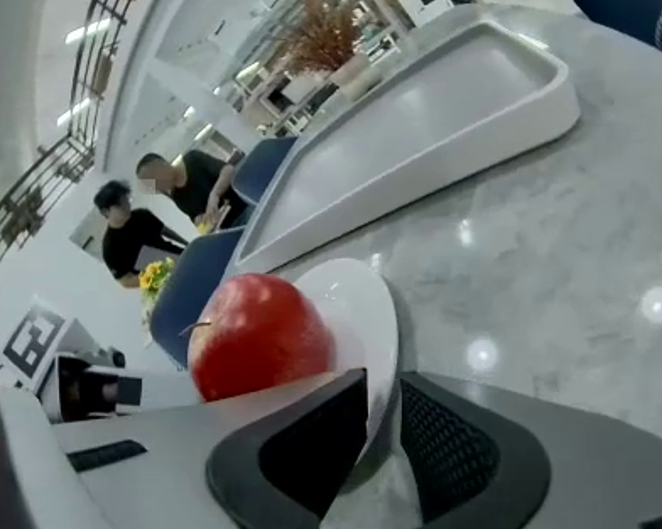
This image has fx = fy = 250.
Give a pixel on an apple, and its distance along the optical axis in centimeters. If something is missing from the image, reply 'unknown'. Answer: (259, 337), 12.2 centimetres
